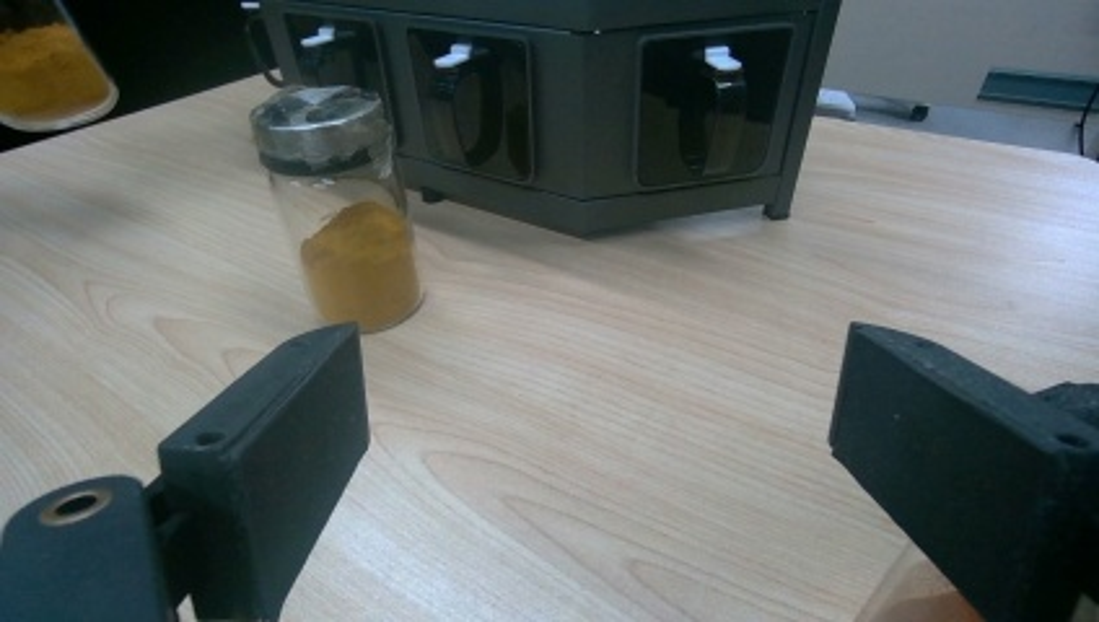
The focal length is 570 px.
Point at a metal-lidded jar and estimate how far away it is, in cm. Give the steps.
Location: (340, 208)
Opposite edges: (307, 87), (387, 328)
Size in pixels = √((387 − 307)² + (328 − 87)²) = 254 px
True size ≈ 11.8 cm
Distance from the camera = focal length × true size / size in pixels = 570 × 11.8 / 254 = 26.5 cm
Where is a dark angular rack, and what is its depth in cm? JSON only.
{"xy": [584, 79], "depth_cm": 28.4}
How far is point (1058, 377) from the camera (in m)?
0.252
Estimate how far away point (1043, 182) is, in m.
0.399
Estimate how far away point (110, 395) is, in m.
0.258
